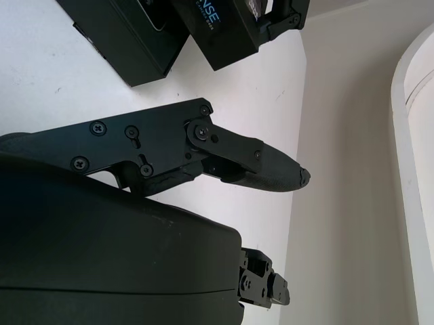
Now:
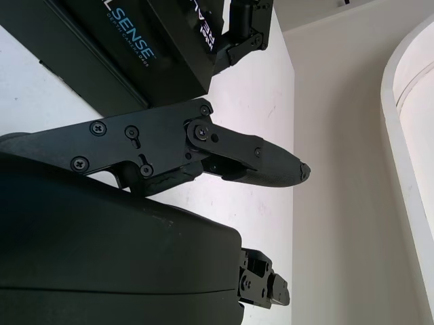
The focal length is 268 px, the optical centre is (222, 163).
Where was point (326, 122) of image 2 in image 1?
[333, 114]
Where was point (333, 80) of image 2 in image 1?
[345, 73]
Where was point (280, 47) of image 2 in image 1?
[295, 36]
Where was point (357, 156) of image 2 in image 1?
[362, 150]
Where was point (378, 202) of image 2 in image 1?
[377, 196]
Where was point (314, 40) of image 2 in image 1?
[329, 30]
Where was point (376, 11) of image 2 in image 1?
[396, 2]
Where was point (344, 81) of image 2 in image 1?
[356, 74]
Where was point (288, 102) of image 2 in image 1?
[297, 92]
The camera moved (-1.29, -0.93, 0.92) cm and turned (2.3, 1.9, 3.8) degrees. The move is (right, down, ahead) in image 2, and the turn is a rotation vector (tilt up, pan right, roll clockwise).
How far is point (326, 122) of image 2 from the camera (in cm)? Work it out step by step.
Match in image 1: (333, 114)
Lens distortion: small
Without the rotation = (333, 114) rotated by (-2.3, -1.9, -3.8) degrees = (319, 119)
Parallax in x = 319 - 326 = -7 px, too small to triangulate
Depth by eye ≈ 69.1 cm
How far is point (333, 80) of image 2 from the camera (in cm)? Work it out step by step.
Match in image 1: (345, 73)
Lens distortion: small
Without the rotation = (345, 73) rotated by (-2.3, -1.9, -3.8) degrees = (327, 79)
Parallax in x = 327 - 333 = -6 px, too small to triangulate
Depth by eye ≈ 73.7 cm
